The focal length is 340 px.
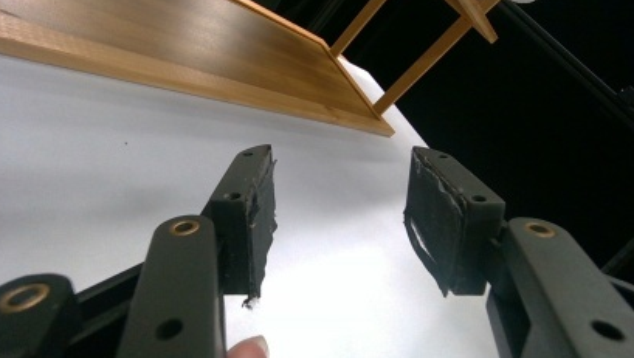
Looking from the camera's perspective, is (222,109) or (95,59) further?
(222,109)

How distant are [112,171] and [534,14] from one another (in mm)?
1379

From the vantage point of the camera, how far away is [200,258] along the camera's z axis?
0.064 m

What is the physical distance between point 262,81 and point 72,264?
246 mm

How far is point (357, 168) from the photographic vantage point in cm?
36.1

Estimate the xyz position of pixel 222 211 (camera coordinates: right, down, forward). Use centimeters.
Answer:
(-2.2, 0.8, 7.9)

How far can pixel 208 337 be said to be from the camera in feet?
0.157

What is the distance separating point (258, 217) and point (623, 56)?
1363mm

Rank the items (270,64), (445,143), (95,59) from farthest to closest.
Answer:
(445,143), (270,64), (95,59)

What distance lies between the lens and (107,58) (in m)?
0.202

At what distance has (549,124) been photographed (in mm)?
1102

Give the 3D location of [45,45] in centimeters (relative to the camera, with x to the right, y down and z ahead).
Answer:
(-14.4, -7.1, 17.7)

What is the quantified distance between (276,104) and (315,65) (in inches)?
7.66

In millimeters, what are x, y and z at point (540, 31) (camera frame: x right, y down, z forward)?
(745, -492, 1102)

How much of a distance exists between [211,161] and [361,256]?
0.133 metres

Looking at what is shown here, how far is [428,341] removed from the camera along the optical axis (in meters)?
0.248

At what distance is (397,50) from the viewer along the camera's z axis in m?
1.598

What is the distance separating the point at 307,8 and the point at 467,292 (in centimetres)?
199.7

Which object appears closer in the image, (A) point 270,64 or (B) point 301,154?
(B) point 301,154

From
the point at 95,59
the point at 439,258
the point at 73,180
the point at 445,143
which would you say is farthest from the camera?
the point at 445,143

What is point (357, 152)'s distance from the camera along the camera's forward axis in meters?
0.391

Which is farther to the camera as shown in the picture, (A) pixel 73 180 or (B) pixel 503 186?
(B) pixel 503 186

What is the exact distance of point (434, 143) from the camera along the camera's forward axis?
1339mm
